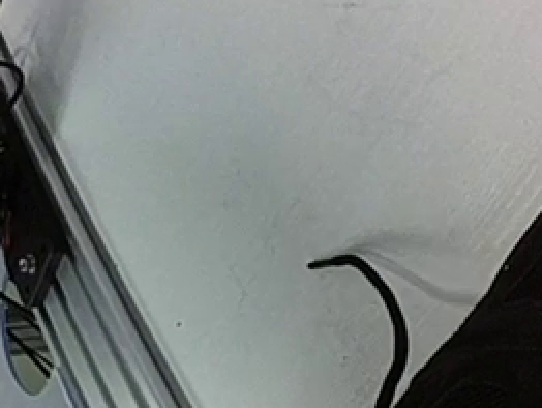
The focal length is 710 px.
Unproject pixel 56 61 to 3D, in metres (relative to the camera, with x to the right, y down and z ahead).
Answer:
(-0.151, -0.102, 0.484)

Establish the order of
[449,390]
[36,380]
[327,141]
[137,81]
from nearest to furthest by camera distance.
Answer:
[449,390], [327,141], [137,81], [36,380]

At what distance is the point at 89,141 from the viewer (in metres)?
0.445

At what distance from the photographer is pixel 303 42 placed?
30.6 centimetres

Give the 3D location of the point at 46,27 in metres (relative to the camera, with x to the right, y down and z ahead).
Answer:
(-0.164, -0.130, 0.497)

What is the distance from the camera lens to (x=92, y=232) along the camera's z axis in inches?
17.34

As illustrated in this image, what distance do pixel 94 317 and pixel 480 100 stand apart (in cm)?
27.6

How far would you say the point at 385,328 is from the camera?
10.73 inches

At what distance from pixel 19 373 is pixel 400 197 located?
1.186 feet

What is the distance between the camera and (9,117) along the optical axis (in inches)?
19.98

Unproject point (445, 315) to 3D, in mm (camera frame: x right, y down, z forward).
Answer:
(64, 40, 252)

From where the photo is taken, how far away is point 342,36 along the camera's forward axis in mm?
290

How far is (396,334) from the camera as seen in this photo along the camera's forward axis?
0.266 metres

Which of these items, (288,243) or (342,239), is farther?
(288,243)

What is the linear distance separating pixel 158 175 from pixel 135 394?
12.4cm

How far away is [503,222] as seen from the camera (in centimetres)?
23.5

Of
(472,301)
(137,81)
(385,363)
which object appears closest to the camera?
(472,301)

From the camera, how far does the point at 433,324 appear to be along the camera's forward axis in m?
0.256

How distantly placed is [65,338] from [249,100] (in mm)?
219

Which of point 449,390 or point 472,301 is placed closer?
point 449,390

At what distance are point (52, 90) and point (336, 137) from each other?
10.74 inches

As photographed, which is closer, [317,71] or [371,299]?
[371,299]

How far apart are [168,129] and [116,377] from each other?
0.147 meters
